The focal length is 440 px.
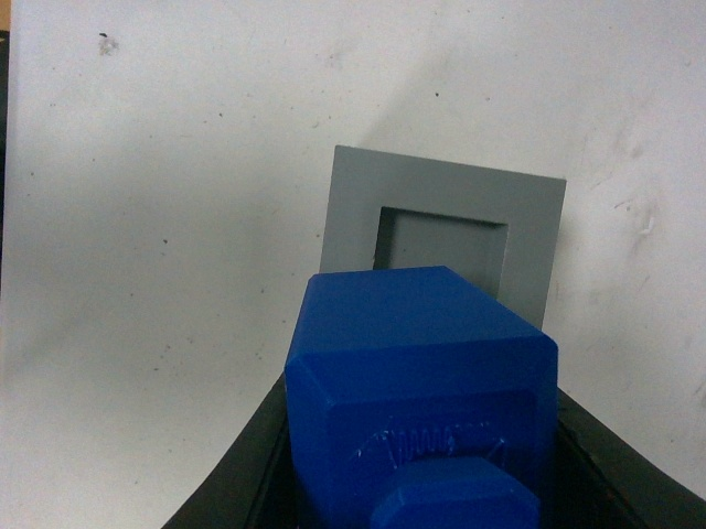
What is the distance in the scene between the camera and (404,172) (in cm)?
17.0

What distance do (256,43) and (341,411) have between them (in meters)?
0.23

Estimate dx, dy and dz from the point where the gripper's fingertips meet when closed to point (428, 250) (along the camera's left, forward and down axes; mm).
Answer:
(-24, 87, -31)

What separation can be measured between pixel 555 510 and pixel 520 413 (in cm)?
2.5

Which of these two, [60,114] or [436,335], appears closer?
[436,335]

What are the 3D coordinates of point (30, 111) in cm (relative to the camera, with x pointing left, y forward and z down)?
(17.3, 23.2, -8.4)

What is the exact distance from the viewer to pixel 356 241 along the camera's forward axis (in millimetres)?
171

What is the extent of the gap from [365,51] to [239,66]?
69 mm

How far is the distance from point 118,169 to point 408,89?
0.17 meters

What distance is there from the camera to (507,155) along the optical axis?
0.823 ft

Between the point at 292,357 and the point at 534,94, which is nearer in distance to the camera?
the point at 292,357

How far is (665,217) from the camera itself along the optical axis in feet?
0.85

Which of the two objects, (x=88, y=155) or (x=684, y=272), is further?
(x=684, y=272)

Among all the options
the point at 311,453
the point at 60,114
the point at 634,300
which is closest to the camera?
the point at 311,453

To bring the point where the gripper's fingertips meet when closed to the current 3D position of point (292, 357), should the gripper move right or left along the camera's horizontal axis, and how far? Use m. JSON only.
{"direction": "left", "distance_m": 0.018}

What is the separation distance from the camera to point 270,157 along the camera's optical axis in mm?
243

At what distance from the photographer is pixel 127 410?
24.8cm

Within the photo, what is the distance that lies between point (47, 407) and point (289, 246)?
164 millimetres

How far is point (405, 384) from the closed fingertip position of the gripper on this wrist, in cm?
3.4

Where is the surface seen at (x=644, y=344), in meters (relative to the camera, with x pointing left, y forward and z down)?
(-0.178, 0.266, 0.046)

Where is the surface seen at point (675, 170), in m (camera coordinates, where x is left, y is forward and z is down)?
(-0.191, 0.258, -0.059)

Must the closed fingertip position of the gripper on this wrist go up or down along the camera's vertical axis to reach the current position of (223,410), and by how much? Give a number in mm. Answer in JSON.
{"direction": "down", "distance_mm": 59}

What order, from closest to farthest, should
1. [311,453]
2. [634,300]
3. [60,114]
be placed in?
[311,453], [60,114], [634,300]

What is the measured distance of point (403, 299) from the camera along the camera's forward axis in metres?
0.10

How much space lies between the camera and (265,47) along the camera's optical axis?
23.8 centimetres

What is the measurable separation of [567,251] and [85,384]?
287 mm

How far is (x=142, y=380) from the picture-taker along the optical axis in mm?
247
